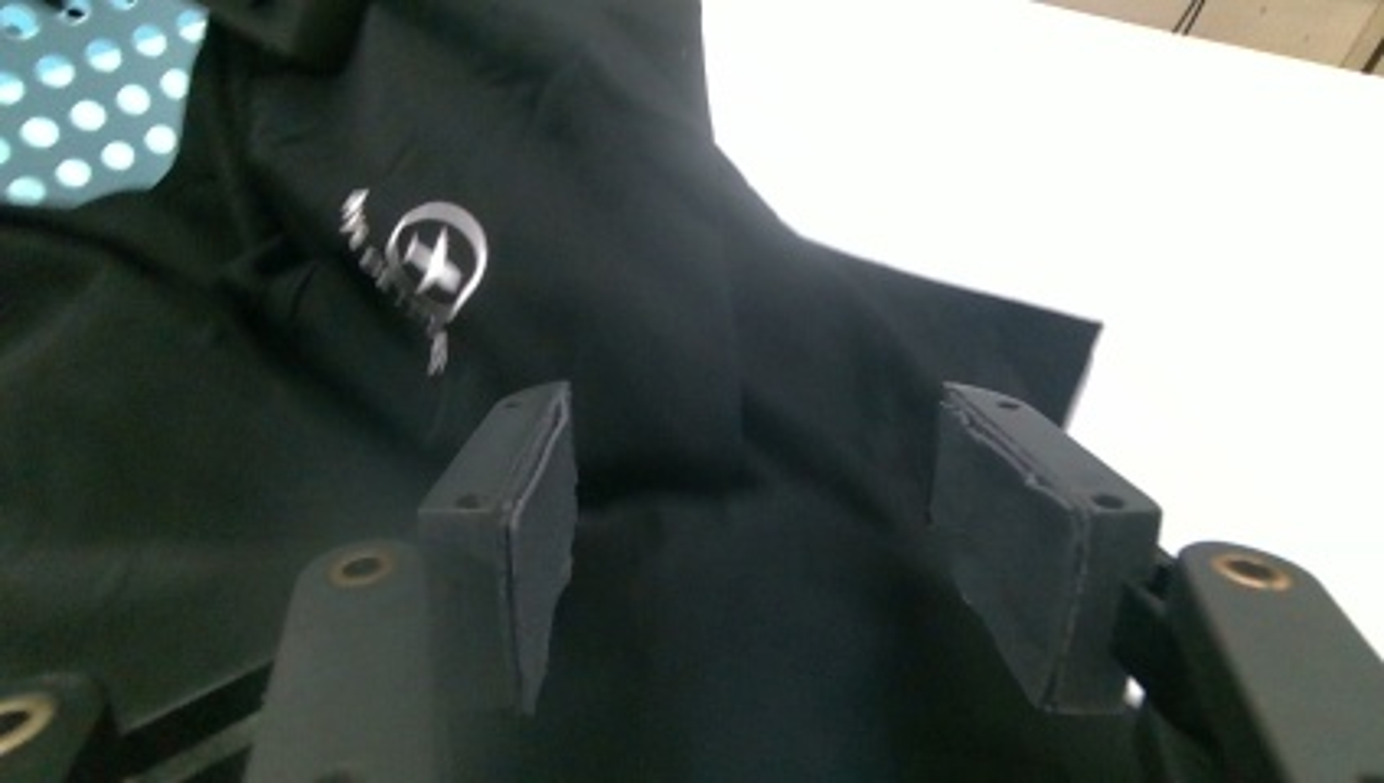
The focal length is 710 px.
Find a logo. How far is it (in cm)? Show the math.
Position in the image: (425, 269)
Endpoints: (386, 288), (480, 229)
Span in the image = √((480 - 386)² + (288 - 229)²) = 111 px
Physical span ≈ 2.6 cm
Distance from the camera = focal length × physical span / span in the image = 710 × 2.6 / 111 = 16.6 cm
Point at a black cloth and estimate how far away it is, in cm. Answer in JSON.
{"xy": [233, 429], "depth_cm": 16.8}
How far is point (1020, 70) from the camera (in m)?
0.30
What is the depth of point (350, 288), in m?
0.17
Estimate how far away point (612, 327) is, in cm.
15.2
